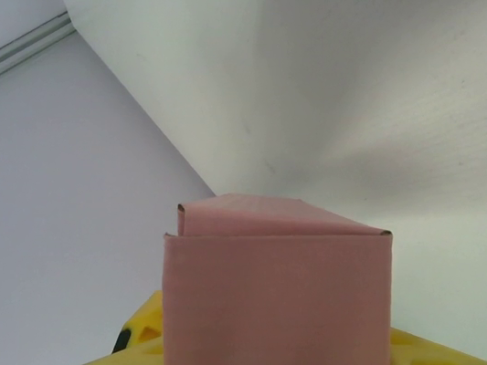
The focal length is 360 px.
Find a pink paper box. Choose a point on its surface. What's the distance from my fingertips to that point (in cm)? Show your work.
Where the fingertips would meet: at (271, 339), depth ≈ 9.4 cm
Pink paper box: at (277, 282), depth ≈ 6.3 cm
Ahead = object depth - fingertip depth = 6.3 - 9.4 = -3.1 cm
Right of the fingertips ≈ 0.1 cm
Down from the fingertips ≈ -2.2 cm
Total distance = √(ahead² + right² + down²) = √((-3.1)² + 0.1² + (-2.2)²) = 3.8 cm
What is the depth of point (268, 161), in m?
0.386
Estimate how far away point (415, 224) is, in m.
0.253
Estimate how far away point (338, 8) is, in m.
0.173
